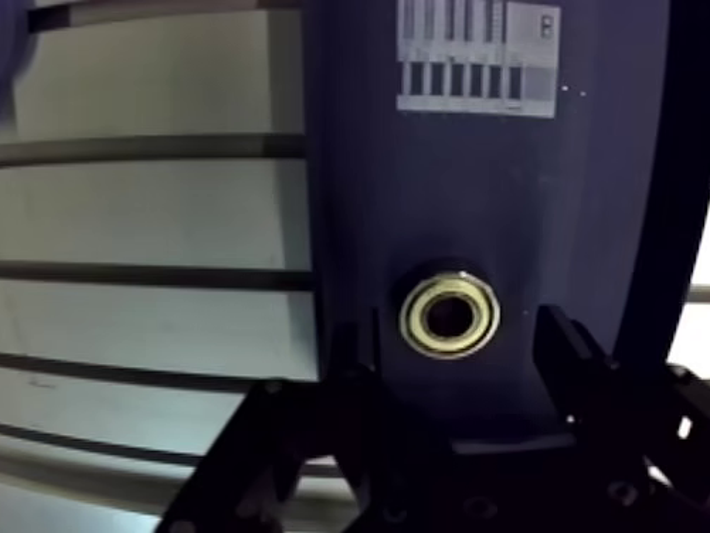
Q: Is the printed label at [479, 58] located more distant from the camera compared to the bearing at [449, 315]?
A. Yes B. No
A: B
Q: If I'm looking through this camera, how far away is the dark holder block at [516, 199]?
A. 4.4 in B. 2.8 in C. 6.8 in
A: C
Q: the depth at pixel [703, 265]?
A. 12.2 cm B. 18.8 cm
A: B
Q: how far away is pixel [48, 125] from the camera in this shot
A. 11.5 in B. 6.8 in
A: B
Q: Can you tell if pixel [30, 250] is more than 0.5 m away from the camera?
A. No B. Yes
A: A
